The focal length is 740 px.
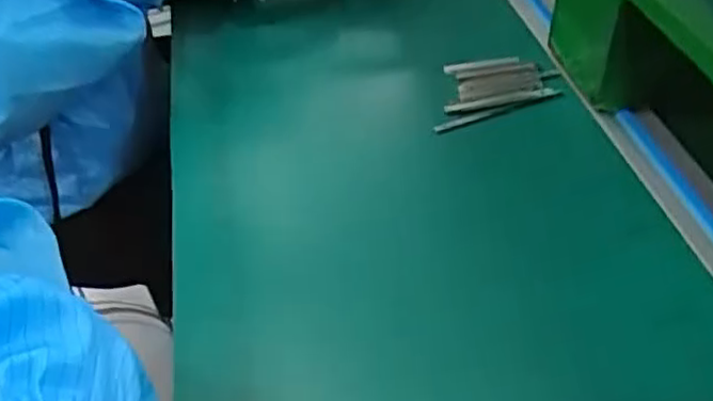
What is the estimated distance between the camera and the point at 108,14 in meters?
0.513

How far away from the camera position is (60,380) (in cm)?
21.6

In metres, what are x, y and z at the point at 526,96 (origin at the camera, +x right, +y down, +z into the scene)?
(0.125, -0.077, 0.560)

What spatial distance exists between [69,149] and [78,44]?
0.234 metres

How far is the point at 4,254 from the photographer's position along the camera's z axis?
0.274 meters

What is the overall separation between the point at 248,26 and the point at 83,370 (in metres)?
0.487

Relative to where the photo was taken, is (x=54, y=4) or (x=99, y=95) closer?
(x=54, y=4)

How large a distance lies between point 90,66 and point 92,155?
227 millimetres

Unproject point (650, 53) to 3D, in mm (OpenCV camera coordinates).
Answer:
(196, -98, 513)

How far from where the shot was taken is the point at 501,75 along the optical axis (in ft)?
1.921

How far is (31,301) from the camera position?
0.750 ft

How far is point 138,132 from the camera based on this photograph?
0.725 meters

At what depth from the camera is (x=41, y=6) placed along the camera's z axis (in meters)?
0.489

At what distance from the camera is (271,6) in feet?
2.193

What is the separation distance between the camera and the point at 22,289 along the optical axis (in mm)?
232

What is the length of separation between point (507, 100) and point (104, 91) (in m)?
0.376

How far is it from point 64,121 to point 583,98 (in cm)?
46.2

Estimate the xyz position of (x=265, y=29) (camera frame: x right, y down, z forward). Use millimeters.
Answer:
(-82, -152, 655)
